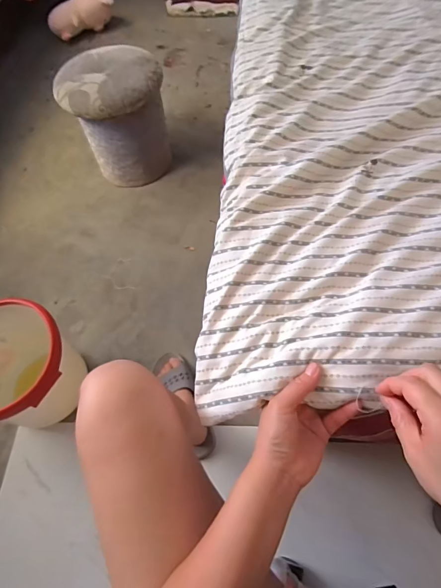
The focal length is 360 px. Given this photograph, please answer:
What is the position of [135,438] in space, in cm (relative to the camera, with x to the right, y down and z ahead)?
(-8.8, 15.1, 37.1)

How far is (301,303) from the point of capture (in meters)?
0.421

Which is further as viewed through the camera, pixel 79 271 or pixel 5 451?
pixel 79 271

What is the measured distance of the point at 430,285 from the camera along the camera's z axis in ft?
1.305

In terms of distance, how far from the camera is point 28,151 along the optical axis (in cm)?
138.2

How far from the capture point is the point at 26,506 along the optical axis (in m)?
0.794

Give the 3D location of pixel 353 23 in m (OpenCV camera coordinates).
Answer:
(0.278, -0.565, 0.744)

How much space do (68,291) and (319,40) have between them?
0.895 metres

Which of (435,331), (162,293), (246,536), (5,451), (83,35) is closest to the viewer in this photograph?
(246,536)

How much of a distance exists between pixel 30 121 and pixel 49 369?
1.270 meters

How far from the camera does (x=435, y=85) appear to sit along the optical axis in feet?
1.952

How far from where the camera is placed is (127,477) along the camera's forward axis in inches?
14.39

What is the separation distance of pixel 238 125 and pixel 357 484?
74.4 centimetres

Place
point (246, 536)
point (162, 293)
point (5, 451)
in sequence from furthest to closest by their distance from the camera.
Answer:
point (162, 293) > point (5, 451) > point (246, 536)

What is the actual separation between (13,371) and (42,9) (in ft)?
5.981

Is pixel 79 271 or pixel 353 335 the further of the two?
pixel 79 271

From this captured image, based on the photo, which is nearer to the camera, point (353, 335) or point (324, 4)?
point (353, 335)

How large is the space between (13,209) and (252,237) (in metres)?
1.095

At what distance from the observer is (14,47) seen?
5.455ft

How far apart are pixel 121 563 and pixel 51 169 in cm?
134.6

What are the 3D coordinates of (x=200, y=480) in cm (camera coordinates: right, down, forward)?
(-2.4, 23.2, 44.2)

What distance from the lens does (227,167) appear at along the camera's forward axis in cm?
57.6

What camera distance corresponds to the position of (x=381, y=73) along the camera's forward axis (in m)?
0.642
